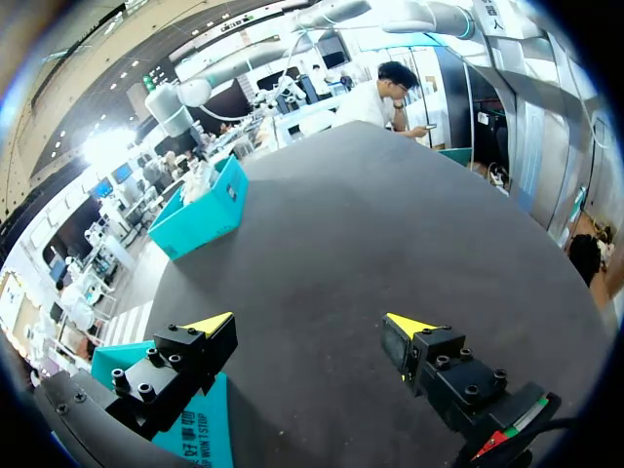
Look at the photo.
Point (254, 300) appears at a camera distance of 36 centimeters.
Point (337, 131) appears at a camera distance of 95 centimeters.
Point (221, 92) appears at a camera distance of 454 centimeters.
Point (288, 282) appears at a camera distance of 37 centimeters.
Point (221, 75) appears at a camera distance of 50 centimeters.
